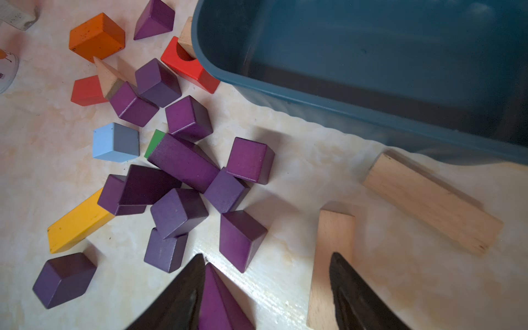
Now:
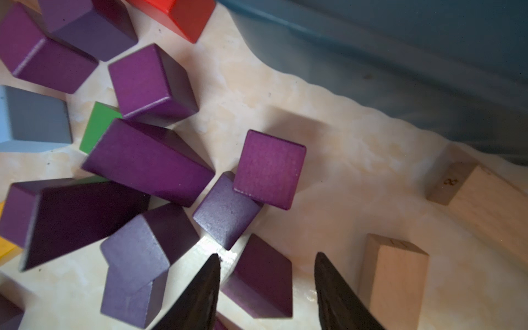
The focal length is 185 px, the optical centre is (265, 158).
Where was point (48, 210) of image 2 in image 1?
[133, 175]
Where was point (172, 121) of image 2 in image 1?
[197, 139]
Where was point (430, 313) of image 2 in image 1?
[370, 270]
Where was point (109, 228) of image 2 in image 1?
[156, 198]
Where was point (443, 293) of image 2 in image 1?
[378, 254]
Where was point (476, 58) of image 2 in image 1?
[384, 88]
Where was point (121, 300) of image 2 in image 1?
[157, 252]
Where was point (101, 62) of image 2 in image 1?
[160, 108]
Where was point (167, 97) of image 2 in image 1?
[194, 122]
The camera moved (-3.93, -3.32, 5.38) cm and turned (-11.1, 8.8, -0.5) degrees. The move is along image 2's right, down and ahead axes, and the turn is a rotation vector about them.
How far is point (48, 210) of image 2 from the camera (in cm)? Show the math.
Match in image 1: (133, 175)
Lens distortion: small
Corrected for the turn = (133, 175) rotated by (11.1, -8.8, 0.5) degrees = (84, 137)
Disparity in y = 137 - 210 = -73 px
Pixels from centre = 137 - 158 = -21 px
Depth = (focal length * move down - pixels from centre * move ahead) / disparity = (185 * (-3.32) - (-21) * 5.38) / (-73) = (-614.2 - (-112.98)) / (-73) = -501.22 / (-73) = 6.9 cm
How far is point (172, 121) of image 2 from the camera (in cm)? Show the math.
Match in image 1: (197, 139)
Lens distortion: small
Corrected for the turn = (197, 139) rotated by (11.1, -8.8, 0.5) degrees = (159, 98)
Disparity in y = 98 - 121 = -23 px
Pixels from centre = 98 - 158 = -60 px
Depth = (focal length * move down - pixels from centre * move ahead) / disparity = (185 * (-3.32) - (-60) * 5.38) / (-23) = (-614.2 - (-322.8)) / (-23) = -291.4 / (-23) = 12.7 cm
